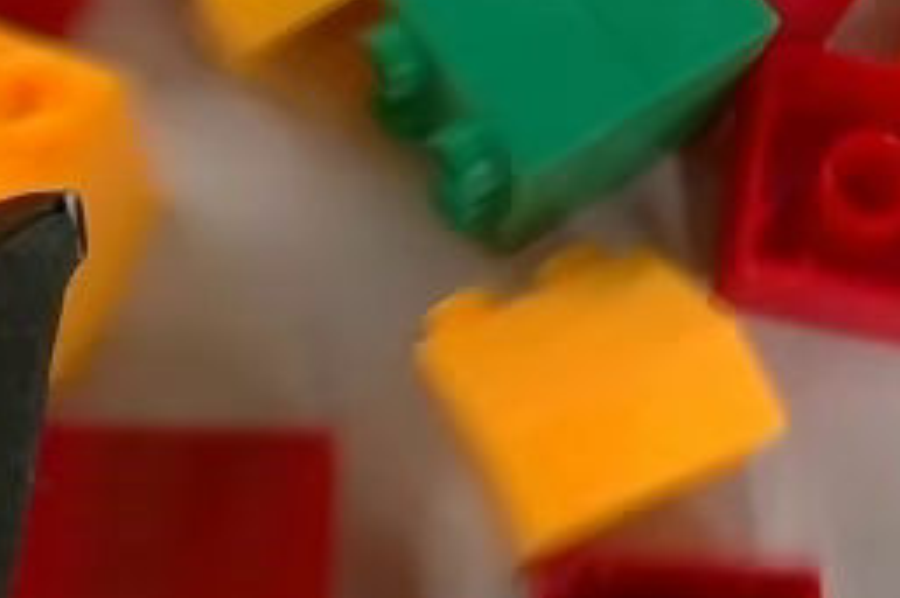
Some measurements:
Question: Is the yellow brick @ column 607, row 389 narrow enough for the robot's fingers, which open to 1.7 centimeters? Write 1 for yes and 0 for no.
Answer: 0

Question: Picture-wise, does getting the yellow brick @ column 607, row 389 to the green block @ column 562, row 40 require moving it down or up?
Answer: up

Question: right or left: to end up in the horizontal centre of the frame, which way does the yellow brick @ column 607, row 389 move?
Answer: left

